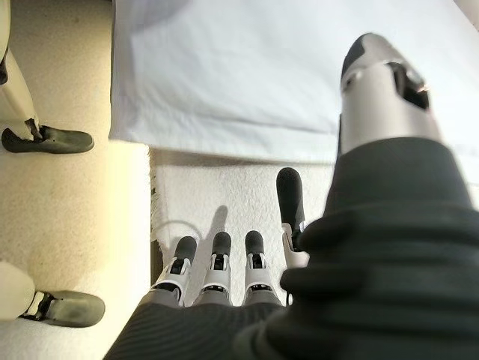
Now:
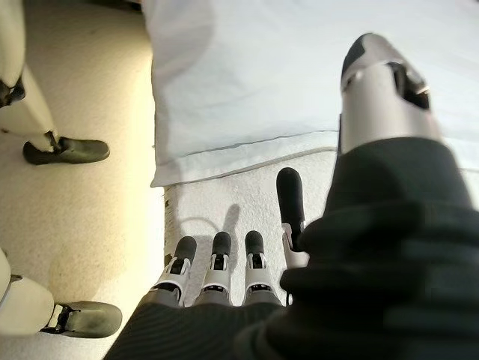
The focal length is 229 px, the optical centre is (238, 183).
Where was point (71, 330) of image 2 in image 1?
[52, 318]
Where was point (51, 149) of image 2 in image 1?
[31, 137]
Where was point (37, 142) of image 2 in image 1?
[17, 130]
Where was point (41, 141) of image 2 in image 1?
[21, 128]
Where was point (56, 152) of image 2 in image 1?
[37, 141]
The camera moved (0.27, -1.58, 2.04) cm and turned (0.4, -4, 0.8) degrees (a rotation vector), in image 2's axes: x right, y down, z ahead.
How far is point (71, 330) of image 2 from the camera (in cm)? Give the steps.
In image 1: (52, 318)
Lens distortion: small
With the camera's turn undone = (52, 318) rotated by (-0.4, 4, -0.8) degrees = (78, 316)
Shift in y = 316 - 330 = -14 px
Pixels from centre = 316 - 183 = 133 px
Depth = (focal length * move down - pixels from centre * move ahead) / shift = (229 * (-1.58) - 133 * 2.04) / (-14) = (-361.82 - 271.32) / (-14) = -633.14 / (-14) = 45.2 cm
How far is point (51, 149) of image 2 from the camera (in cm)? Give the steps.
In image 1: (31, 137)
Lens distortion: small
With the camera's turn undone = (31, 137) rotated by (-0.4, 4, -0.8) degrees = (58, 144)
Shift in x = 58 - 51 = 7 px, too small to triangulate
Depth: about 56.9 cm
